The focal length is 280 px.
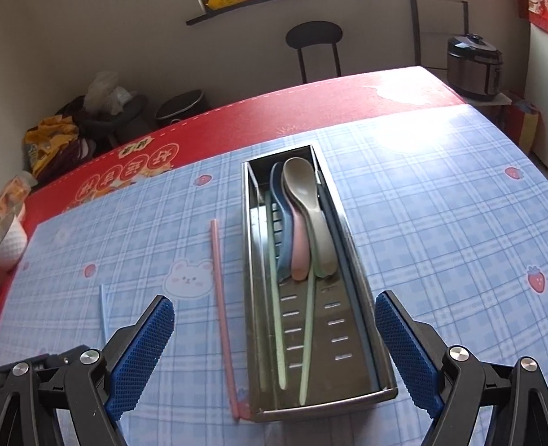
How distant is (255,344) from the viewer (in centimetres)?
18.7

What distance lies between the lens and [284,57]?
1104 millimetres

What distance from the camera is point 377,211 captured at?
0.285 m

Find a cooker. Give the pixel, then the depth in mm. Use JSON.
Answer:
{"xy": [476, 67], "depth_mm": 769}

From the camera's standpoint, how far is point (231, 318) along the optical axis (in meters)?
0.247

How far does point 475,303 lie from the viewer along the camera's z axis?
18.9 cm

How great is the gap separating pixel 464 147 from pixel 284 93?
1.233 ft

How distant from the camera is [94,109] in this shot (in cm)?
95.0

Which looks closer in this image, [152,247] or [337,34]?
[152,247]

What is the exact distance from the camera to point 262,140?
0.436 m

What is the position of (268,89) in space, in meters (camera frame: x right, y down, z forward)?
(-0.027, -0.634, 1.212)

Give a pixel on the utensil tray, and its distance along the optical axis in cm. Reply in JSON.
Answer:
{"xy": [366, 287], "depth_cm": 19.2}

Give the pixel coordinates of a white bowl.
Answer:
(5, 242)

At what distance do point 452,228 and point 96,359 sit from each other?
301 mm

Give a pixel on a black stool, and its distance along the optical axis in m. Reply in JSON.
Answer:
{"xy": [315, 40], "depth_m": 0.986}

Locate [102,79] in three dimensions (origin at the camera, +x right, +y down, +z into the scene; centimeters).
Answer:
(-72.6, -61.1, 89.4)

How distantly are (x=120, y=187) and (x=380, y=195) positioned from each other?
1.480 feet

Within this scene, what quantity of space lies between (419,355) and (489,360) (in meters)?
0.169

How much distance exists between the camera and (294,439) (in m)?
0.163

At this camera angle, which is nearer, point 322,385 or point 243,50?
point 322,385

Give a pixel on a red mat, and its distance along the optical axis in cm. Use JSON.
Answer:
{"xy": [276, 107], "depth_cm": 50.9}

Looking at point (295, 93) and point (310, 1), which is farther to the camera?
point (310, 1)
